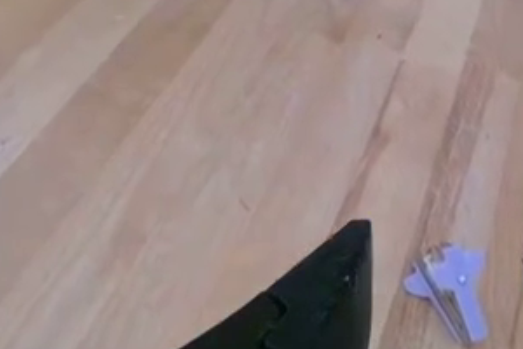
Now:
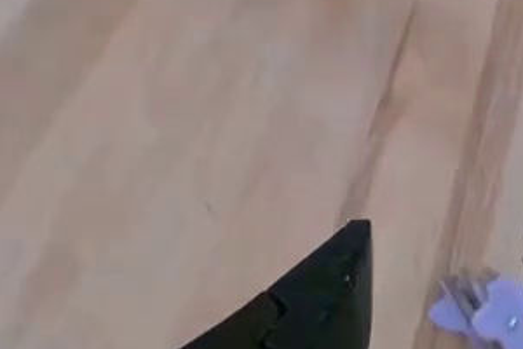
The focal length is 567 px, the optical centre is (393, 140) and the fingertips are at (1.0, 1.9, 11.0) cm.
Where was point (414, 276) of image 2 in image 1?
[392, 257]
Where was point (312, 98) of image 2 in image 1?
[320, 127]
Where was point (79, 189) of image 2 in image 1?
[143, 188]
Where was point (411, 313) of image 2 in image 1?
[391, 283]
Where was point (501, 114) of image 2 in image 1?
[463, 143]
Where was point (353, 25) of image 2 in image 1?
[351, 76]
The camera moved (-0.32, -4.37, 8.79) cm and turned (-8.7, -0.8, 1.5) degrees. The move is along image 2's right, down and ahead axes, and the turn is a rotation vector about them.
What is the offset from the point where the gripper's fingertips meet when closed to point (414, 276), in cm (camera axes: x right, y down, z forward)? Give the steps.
In image 1: (392, 257)
Lens distortion: small
Corrected for the turn = (392, 257) rotated by (8.7, 0.8, -1.5) degrees = (402, 169)
Shift in y = 169 - 276 = -107 px
Pixels from centre = 169 - 140 = 29 px
Depth = (focal length · move down - pixels from centre · move ahead) / shift = (567 · (-4.37) - 29 · 8.79) / (-107) = (-2477.79 - 254.91) / (-107) = -2732.7 / (-107) = 25.5 cm
Right of the camera = (x - centre x) · depth / focal length = (414 - 393) · 25.5 / 567 = 0.9 cm
Down from the camera = (y - centre y) · depth / focal length = (276 - 140) · 25.5 / 567 = 6.1 cm
From the fingertips = (right, down, depth) - fingertips = (0.9, 6.1, 25.5) - (1.0, 1.9, 11.0) = (-0.1, 4.2, 14.5) cm
Would closing now pinch that exact spot? no
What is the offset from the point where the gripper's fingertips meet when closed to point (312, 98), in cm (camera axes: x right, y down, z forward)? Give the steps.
In image 1: (320, 127)
Lens distortion: small
Corrected for the turn = (320, 127) rotated by (8.7, 0.8, -1.5) degrees = (326, 42)
Shift in y = 42 - 98 = -56 px
Pixels from centre = 42 - 140 = -98 px
Depth = (focal length · move down - pixels from centre · move ahead) / shift = (567 · (-4.37) - (-98) · 8.79) / (-56) = (-2477.79 - (-861.42)) / (-56) = -1616.37 / (-56) = 28.9 cm
Right of the camera = (x - centre x) · depth / focal length = (312 - 393) · 28.9 / 567 = -4.1 cm
Down from the camera = (y - centre y) · depth / focal length = (98 - 140) · 28.9 / 567 = -2.1 cm
From the fingertips = (right, down, depth) - fingertips = (-4.1, -2.1, 28.9) - (1.0, 1.9, 11.0) = (-5.1, -4.0, 17.9) cm
Would closing now pinch that exact spot? no
